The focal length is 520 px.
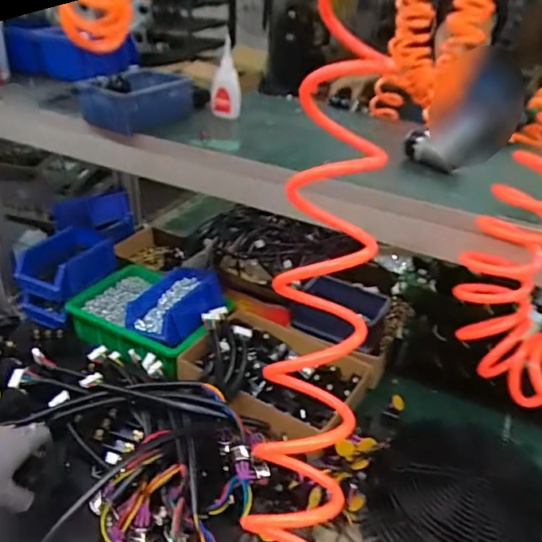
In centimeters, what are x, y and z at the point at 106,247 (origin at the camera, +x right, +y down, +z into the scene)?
(-30.8, -4.4, 97.2)

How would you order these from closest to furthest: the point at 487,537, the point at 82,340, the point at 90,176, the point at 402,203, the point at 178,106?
the point at 402,203 → the point at 487,537 → the point at 178,106 → the point at 82,340 → the point at 90,176

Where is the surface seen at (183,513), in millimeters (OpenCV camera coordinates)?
(-100, 280, 597)

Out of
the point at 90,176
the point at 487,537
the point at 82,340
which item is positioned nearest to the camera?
the point at 487,537

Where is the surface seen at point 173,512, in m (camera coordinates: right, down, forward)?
(-0.111, 0.275, 0.590)

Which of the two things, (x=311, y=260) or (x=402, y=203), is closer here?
(x=402, y=203)

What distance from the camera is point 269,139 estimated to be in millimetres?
700

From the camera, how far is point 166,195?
1.309 meters

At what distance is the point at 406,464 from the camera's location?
2.266ft

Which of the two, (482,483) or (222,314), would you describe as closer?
(482,483)

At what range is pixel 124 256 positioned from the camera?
112.5 cm

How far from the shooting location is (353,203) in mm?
555

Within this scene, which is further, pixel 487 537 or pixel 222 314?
pixel 222 314

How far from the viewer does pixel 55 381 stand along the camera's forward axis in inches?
30.01

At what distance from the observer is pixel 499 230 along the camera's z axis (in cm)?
46.8

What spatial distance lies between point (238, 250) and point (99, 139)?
0.404 meters

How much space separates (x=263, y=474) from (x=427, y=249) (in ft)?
1.208

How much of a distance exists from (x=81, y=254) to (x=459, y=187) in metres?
0.665

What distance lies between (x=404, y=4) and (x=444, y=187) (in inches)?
16.81

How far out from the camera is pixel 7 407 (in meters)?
0.732

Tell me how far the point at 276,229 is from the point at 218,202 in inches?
10.55

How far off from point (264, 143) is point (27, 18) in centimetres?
41.3

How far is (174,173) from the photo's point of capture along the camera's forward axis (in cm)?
64.2
